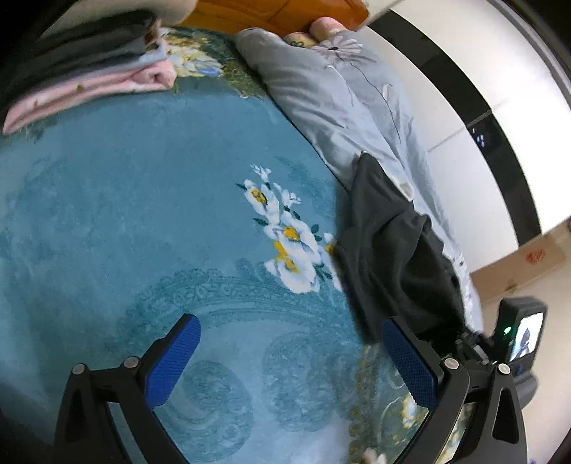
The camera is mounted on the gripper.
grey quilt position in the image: (339, 93)
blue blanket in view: true
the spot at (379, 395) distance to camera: 26.7 cm
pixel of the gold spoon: gold spoon not visible
